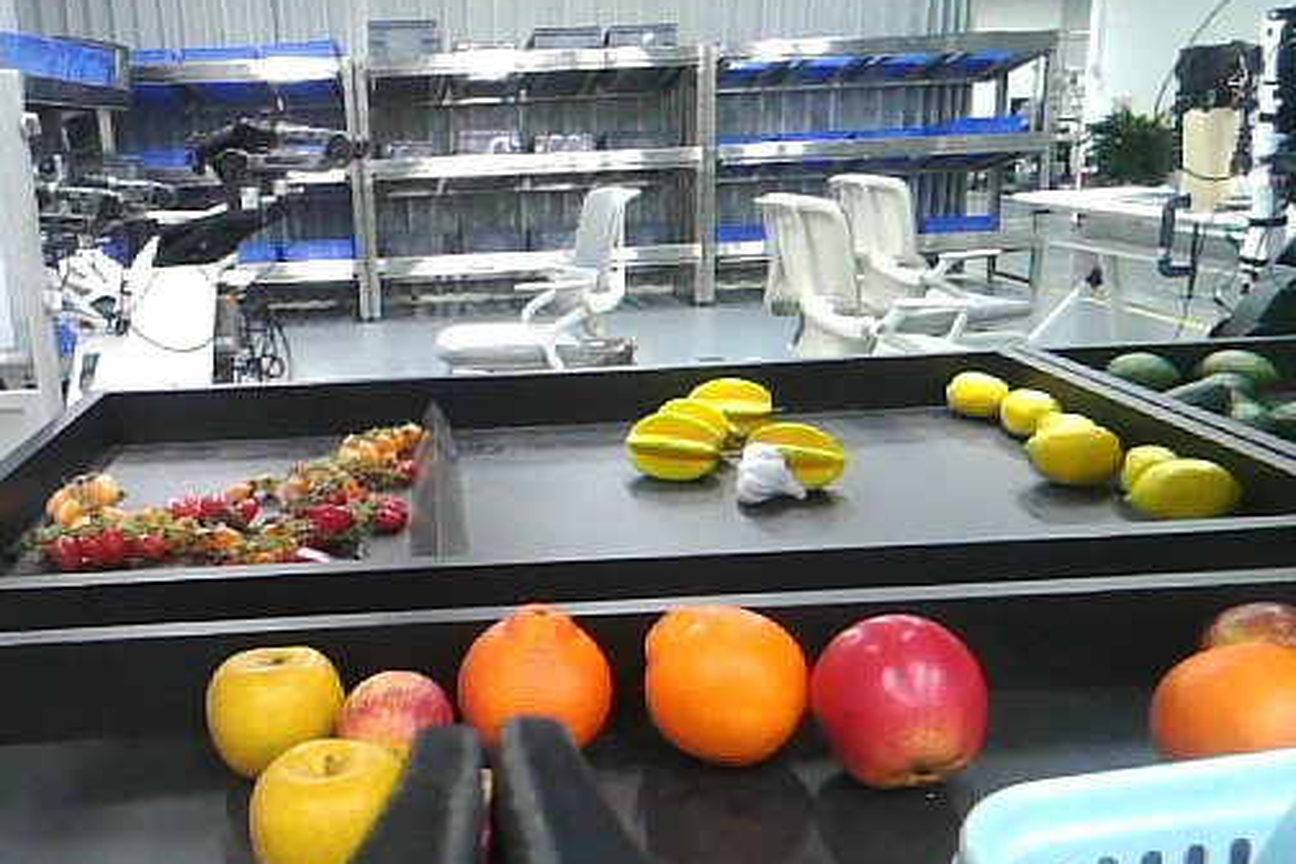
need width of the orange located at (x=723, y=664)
9.0 cm
